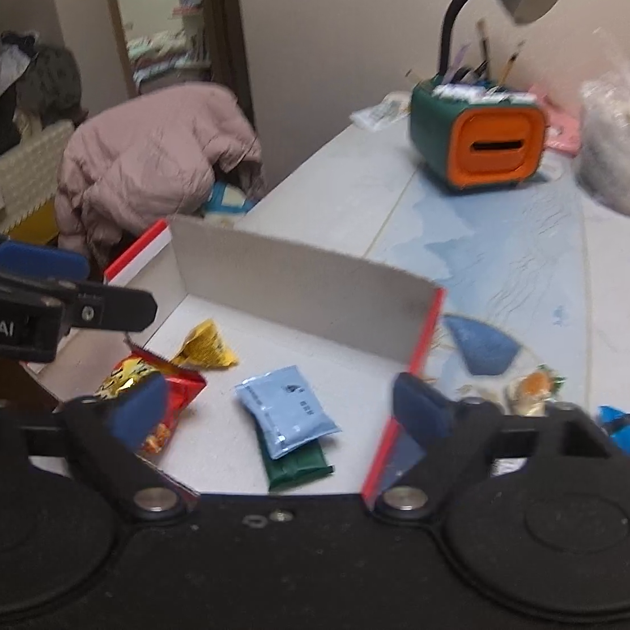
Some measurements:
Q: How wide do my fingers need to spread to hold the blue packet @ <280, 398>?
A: 52 millimetres.
